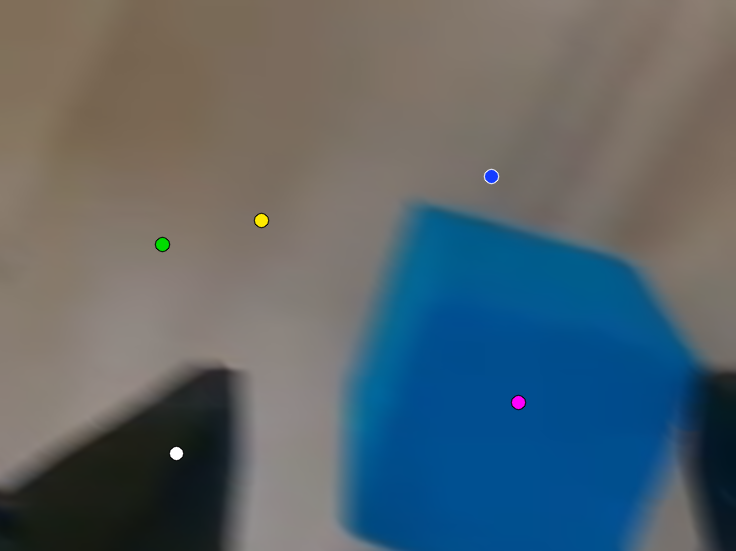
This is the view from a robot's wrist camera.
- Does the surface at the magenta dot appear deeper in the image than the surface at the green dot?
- Nope
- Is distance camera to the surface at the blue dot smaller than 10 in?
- Yep
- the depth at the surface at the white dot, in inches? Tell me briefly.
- About 3.3 in from the camera.
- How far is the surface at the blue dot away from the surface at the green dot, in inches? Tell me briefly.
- ~1.6 in
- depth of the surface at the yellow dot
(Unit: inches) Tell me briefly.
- Roughly 5.2 in.
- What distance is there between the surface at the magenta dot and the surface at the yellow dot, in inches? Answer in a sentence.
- I get 1.6 in.
